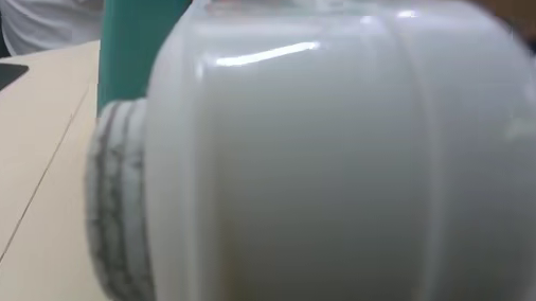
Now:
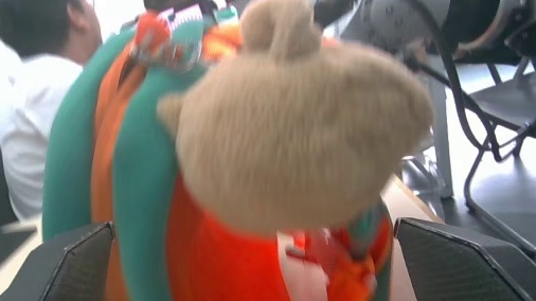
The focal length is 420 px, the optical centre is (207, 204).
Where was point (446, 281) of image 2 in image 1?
on the gripper
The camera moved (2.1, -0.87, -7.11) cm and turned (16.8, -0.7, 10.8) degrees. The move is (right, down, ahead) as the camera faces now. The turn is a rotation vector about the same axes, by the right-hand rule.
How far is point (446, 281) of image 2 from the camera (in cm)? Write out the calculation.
Same point in image 1: it moves with the camera, so can't triangulate
Depth: about 8.3 cm
